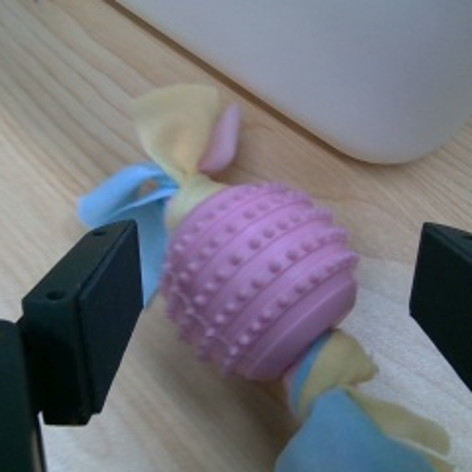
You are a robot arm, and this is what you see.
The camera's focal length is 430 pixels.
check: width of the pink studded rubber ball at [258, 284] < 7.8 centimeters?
yep

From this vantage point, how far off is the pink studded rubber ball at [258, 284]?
roughly 10.5 centimeters

